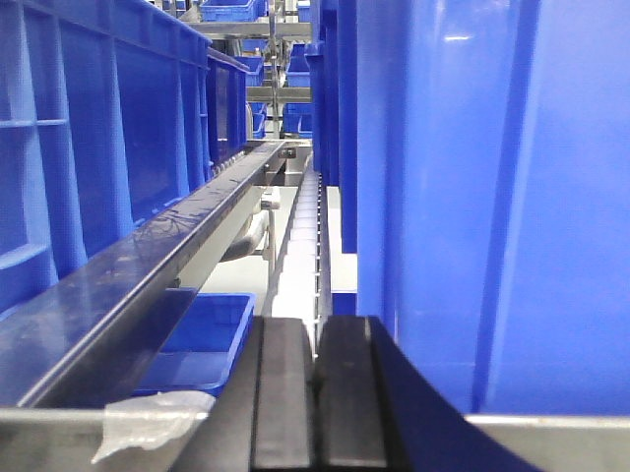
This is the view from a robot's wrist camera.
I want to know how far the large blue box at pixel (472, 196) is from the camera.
The large blue box at pixel (472, 196) sits 16.7 cm from the camera.
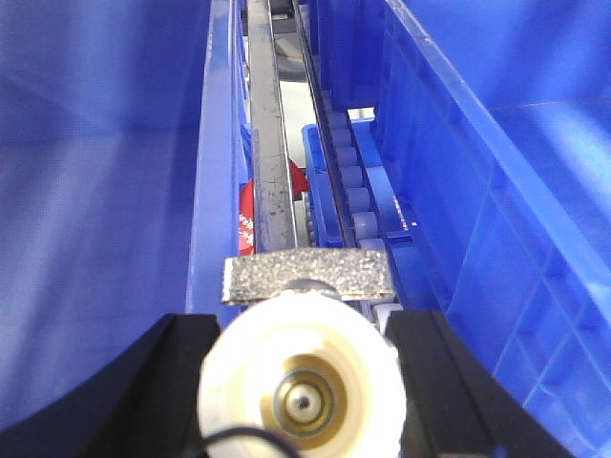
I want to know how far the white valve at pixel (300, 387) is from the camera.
The white valve at pixel (300, 387) sits 8.7 cm from the camera.
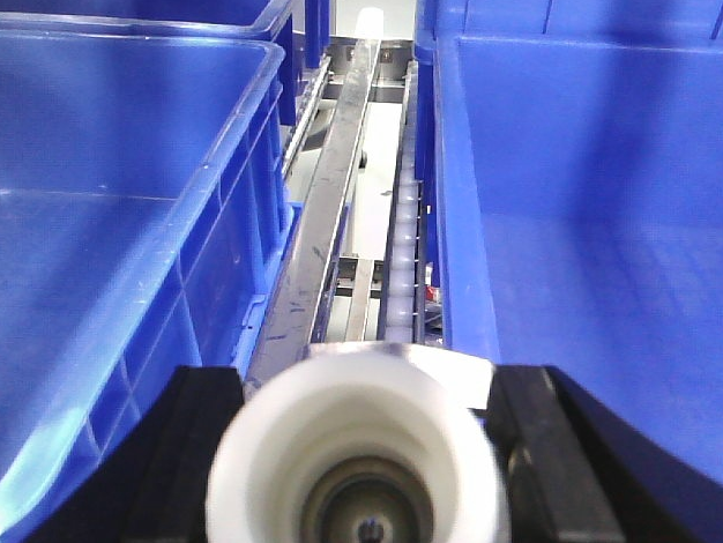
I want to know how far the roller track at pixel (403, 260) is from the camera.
The roller track at pixel (403, 260) sits 52.6 cm from the camera.
